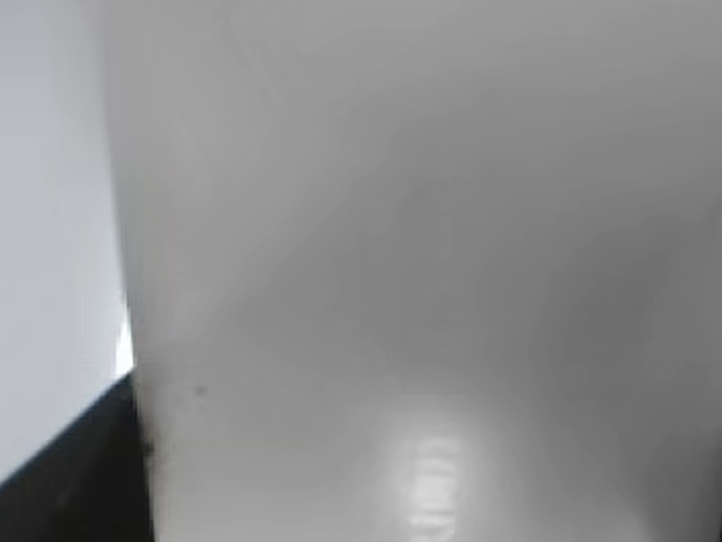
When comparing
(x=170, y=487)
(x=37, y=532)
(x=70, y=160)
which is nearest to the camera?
(x=37, y=532)

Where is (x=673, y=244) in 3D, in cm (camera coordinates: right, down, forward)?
(3.2, -0.3, 10.0)

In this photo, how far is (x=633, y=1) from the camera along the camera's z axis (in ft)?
0.300

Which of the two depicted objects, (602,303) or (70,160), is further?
(70,160)

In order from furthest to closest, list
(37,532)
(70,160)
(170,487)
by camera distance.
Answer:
(70,160) → (170,487) → (37,532)

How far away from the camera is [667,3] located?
0.300 feet

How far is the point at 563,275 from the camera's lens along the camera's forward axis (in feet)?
0.333

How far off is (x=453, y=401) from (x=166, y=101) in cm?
4.3

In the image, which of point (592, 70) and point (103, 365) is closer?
point (592, 70)

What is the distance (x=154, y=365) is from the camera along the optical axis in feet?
0.358

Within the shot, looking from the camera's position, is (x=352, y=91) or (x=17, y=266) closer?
(x=352, y=91)

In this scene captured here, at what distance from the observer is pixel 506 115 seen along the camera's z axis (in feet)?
0.314

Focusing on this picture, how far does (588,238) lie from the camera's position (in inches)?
3.94

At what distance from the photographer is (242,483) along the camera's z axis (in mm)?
114

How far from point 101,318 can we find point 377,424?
4.04 inches

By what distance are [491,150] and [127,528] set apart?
0.050m

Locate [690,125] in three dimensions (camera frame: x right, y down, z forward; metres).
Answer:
(0.032, -0.014, 0.096)

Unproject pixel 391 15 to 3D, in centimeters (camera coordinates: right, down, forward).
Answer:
(0.3, -2.4, 9.3)

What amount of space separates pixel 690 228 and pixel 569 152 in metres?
0.015

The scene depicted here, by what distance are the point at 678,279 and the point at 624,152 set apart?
0.015m

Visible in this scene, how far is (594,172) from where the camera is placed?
0.320 ft

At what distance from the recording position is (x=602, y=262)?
0.101m
